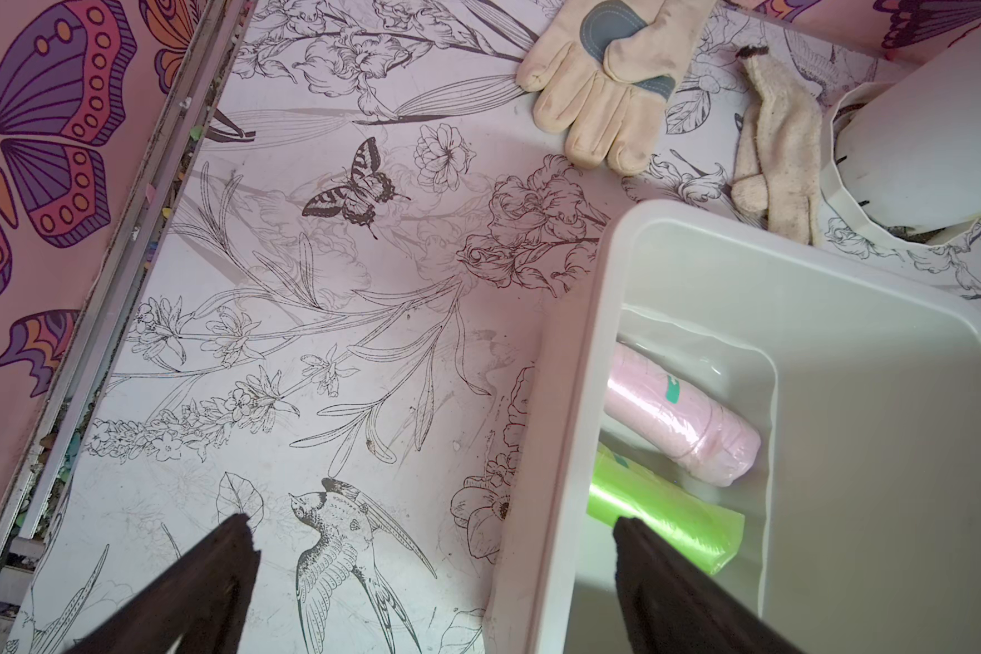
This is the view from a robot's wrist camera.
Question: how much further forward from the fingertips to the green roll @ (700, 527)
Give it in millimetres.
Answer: 106 millimetres

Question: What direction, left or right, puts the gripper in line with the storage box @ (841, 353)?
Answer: right

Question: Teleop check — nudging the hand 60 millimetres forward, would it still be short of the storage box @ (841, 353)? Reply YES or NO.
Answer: YES

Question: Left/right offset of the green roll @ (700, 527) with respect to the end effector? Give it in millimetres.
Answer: 179 millimetres to the right

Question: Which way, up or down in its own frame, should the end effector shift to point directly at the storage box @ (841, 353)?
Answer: down

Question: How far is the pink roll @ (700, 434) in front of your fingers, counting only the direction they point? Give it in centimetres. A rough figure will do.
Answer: 14 centimetres

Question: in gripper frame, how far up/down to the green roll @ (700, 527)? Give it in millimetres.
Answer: 139 millimetres down

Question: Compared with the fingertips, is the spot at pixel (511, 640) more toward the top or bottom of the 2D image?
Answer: bottom

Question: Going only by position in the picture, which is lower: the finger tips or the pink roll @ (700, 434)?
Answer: the finger tips

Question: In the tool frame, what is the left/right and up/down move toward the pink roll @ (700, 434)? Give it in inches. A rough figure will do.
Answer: 7 inches to the right, 4 inches down

